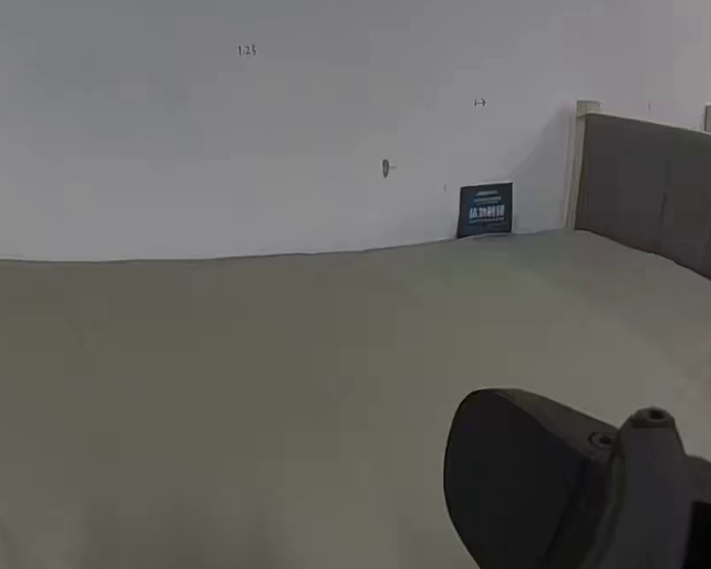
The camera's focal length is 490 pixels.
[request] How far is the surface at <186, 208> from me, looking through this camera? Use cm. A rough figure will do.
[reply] 105 centimeters
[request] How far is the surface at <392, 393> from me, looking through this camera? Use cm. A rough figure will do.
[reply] 67 centimeters
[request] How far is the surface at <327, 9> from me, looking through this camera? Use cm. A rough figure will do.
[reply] 99 centimeters
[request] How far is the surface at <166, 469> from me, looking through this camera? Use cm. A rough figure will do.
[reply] 49 centimeters
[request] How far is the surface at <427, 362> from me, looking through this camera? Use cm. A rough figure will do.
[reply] 74 centimeters
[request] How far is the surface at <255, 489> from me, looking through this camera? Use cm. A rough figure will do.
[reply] 49 centimeters
